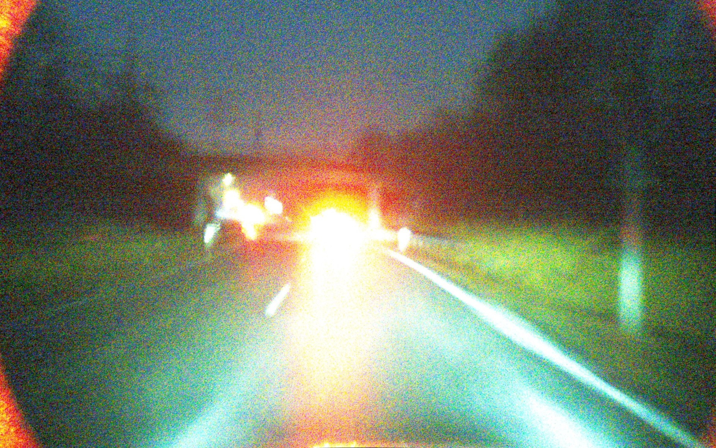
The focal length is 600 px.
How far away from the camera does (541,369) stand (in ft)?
21.3

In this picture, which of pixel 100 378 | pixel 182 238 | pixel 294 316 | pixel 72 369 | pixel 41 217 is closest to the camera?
pixel 100 378

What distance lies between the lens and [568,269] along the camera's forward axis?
16091 millimetres

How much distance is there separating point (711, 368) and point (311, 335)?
4906 mm

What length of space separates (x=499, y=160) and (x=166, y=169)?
25.6 meters

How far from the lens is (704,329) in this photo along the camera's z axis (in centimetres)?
954

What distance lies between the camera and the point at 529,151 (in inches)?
1009

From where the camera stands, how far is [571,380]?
5.97 m

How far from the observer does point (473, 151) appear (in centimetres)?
3543

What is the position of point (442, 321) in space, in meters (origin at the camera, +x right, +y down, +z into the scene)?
(1.22, 1.49, 9.33)

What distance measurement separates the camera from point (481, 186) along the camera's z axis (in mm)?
35394

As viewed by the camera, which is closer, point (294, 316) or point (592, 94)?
point (294, 316)

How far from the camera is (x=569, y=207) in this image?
22.2m

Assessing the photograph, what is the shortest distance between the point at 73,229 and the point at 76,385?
58.8 feet

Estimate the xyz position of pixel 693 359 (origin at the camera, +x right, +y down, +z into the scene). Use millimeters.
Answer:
(4095, 1642, 7476)

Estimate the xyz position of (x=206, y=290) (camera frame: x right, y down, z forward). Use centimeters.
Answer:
(-351, 149, 1344)

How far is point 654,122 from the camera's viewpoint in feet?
54.2

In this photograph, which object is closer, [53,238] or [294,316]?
[294,316]

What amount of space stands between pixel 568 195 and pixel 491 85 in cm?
1234

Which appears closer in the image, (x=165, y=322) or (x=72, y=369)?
(x=72, y=369)

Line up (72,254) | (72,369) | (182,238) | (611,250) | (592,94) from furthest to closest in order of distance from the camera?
1. (182,238)
2. (592,94)
3. (72,254)
4. (611,250)
5. (72,369)

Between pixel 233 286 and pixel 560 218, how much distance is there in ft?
44.0

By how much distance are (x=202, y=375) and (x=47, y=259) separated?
12.9 meters
